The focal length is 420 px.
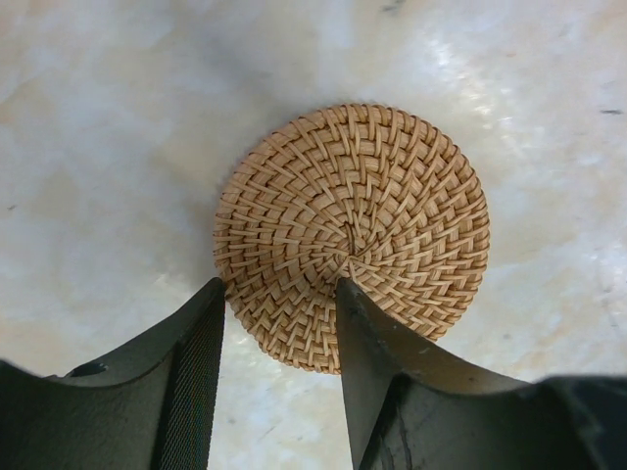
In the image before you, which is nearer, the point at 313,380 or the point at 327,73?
the point at 327,73

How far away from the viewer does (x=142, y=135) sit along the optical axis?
13.5cm

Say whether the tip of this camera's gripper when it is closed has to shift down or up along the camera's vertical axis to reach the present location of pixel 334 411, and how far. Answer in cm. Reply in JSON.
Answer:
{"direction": "down", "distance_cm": 5.4}

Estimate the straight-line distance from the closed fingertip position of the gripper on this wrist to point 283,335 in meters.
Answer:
0.02

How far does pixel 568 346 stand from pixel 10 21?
231 mm

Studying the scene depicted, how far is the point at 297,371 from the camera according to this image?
168 millimetres

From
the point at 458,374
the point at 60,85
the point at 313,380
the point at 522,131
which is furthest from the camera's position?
the point at 313,380

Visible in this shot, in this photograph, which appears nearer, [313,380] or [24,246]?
[24,246]

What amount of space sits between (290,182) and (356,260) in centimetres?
3.7

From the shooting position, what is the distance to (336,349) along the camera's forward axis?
0.17 meters

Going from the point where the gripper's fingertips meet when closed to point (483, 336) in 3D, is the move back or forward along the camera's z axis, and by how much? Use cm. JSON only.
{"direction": "forward", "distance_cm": 2.4}

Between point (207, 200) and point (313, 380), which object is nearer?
point (207, 200)

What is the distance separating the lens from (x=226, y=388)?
0.549 ft

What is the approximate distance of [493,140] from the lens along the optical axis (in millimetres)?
149

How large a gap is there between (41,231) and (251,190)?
7.5 centimetres

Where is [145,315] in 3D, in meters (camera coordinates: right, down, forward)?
(-0.063, 0.030, 0.154)

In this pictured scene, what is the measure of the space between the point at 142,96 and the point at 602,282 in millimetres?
182

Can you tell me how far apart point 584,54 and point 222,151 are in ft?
0.40

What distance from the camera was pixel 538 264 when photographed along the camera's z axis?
16.6 centimetres

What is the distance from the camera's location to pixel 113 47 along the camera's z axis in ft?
0.41

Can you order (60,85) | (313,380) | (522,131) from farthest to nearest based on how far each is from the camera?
(313,380), (522,131), (60,85)

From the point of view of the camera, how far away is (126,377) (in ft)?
0.21

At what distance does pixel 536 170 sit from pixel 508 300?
0.05m

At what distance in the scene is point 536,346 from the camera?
0.581 feet

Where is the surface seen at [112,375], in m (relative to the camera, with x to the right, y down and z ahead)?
(-0.033, 0.023, 0.066)

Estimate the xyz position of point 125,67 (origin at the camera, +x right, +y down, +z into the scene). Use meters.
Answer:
(-0.059, -0.053, 0.128)

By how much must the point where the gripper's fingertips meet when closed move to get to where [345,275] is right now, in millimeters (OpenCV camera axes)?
(23, -5, 6)
